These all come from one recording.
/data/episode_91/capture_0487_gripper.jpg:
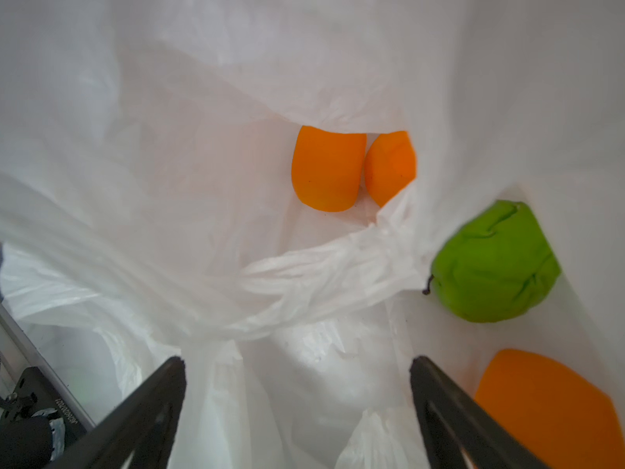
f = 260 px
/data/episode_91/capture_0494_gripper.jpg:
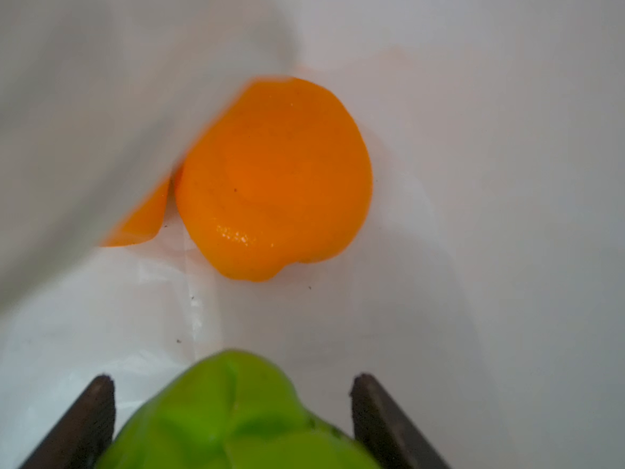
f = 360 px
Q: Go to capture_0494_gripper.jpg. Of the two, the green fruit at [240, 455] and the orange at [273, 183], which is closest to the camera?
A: green fruit
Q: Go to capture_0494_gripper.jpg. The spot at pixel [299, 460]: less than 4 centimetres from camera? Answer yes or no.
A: no
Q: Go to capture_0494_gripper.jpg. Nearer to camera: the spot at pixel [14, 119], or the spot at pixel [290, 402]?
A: spot at pixel [290, 402]
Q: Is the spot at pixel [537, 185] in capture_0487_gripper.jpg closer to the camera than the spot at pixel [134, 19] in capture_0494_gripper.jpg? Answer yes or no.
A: no
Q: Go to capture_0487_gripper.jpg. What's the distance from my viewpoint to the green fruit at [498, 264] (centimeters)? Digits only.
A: 14.3
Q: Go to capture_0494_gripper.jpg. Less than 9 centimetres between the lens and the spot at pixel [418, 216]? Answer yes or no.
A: no
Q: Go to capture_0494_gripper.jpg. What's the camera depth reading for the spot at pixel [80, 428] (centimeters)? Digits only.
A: 7.0
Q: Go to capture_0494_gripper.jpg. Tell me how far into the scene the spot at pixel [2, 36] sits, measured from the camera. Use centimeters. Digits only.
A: 15.6
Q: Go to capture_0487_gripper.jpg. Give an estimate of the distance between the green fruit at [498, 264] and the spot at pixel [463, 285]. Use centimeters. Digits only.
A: 1.9
